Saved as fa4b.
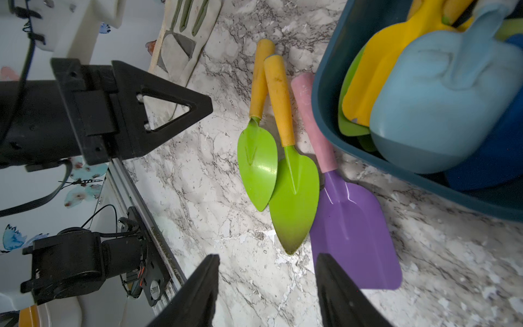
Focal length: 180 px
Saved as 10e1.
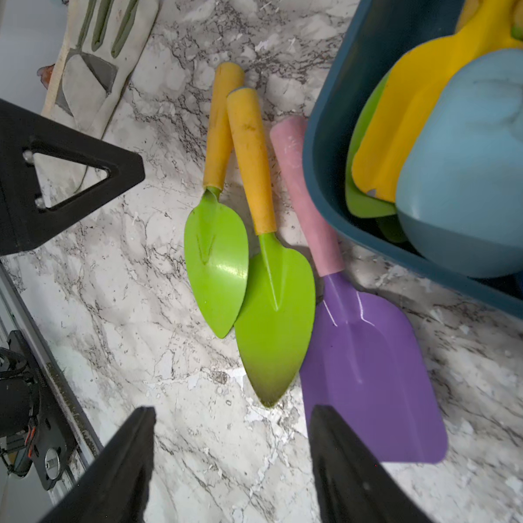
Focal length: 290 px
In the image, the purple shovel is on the right.
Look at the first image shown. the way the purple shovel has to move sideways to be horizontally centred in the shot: left.
